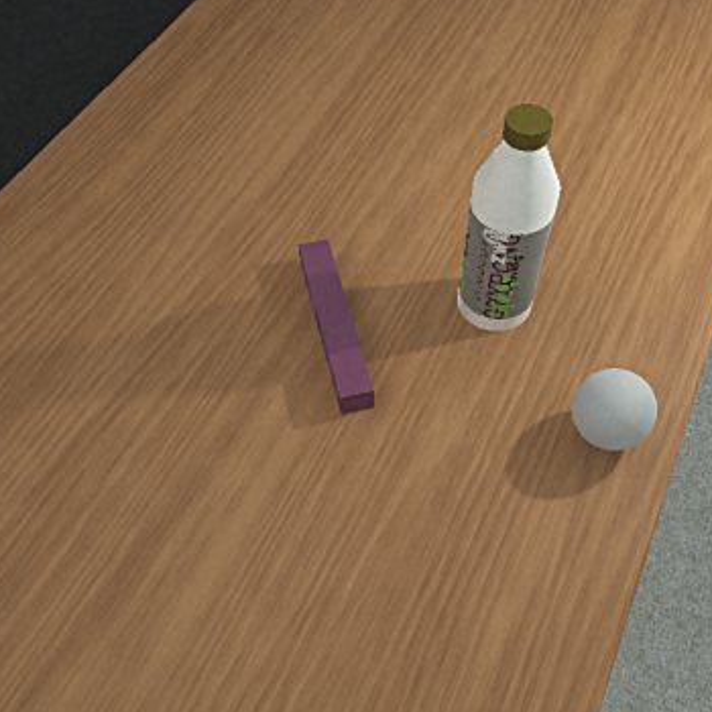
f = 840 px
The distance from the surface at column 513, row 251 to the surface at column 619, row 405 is 12.8 cm.
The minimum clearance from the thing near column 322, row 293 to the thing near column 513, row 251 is 8.9 cm.
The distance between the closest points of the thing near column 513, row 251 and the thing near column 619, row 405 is 8.1 cm.
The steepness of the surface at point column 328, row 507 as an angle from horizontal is 0°.
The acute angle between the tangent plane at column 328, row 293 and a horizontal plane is 0°.
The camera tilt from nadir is 36°.
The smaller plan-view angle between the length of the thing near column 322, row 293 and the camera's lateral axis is 77°.
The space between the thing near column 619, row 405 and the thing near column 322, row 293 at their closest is 13.9 cm.
